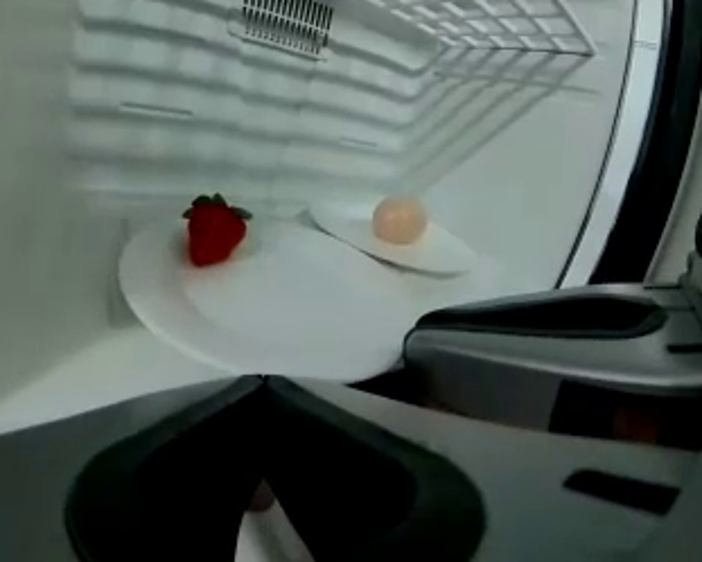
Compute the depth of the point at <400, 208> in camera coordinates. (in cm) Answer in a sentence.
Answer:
The camera sees the point at <400, 208> at a depth of 28.1 centimeters.
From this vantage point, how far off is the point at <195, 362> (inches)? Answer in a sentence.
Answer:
The range from the camera to the point at <195, 362> is 5.2 inches.
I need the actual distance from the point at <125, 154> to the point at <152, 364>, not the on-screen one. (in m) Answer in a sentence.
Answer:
The Euclidean distance from the point at <125, 154> to the point at <152, 364> measures 0.187 meters.
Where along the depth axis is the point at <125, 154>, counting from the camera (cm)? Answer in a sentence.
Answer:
The point at <125, 154> lies at roughly 20.9 centimeters from the camera.
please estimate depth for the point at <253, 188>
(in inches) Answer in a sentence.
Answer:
From where the picture was taken, the point at <253, 188> is about 11.6 inches away.
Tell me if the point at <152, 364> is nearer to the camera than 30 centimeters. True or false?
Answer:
True
